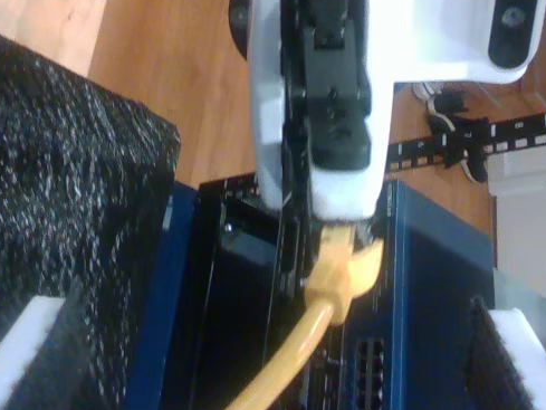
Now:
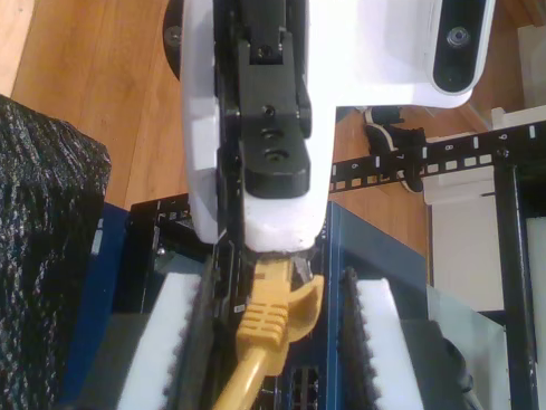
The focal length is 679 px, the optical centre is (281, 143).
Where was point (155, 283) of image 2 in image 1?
[223, 258]
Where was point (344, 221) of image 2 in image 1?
[409, 199]
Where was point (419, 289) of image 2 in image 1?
[485, 271]
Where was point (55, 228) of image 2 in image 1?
[129, 202]
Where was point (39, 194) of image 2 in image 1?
[115, 170]
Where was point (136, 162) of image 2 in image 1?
[200, 149]
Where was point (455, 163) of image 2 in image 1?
[524, 141]
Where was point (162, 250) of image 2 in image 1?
[229, 227]
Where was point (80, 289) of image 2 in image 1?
[153, 262]
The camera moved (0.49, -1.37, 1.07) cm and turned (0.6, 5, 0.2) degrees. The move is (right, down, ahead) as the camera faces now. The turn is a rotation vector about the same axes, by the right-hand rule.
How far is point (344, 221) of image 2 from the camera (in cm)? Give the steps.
Same point in image 1: (409, 199)
Lens distortion: small
Without the rotation = (409, 199) rotated by (-0.6, -5, -0.2) degrees = (349, 205)
Disparity in y = 205 - 221 = -16 px
Pixels from centre = 205 - 143 = 62 px
Depth = (focal length · move down - pixels from centre · move ahead) / disparity = (679 · (-1.37) - 62 · 1.07) / (-16) = (-930.23 - 66.34) / (-16) = -996.57 / (-16) = 62.3 cm
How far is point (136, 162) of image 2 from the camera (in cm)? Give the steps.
Same point in image 1: (200, 149)
Lens distortion: small
Without the rotation = (200, 149) rotated by (-0.6, -5, -0.2) degrees = (139, 157)
Disparity in y = 157 - 162 = -5 px, too small to triangulate
Estimated depth ≈ 193.9 cm
